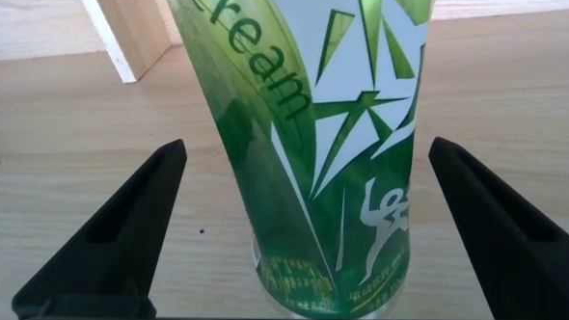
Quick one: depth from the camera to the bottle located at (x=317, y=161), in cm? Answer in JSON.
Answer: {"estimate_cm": 7.9}
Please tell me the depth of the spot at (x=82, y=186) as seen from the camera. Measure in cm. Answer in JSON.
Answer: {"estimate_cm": 25.7}
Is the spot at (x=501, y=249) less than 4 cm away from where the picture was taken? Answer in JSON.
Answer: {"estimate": false}
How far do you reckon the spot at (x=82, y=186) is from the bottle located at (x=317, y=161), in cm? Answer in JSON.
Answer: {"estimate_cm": 24.9}
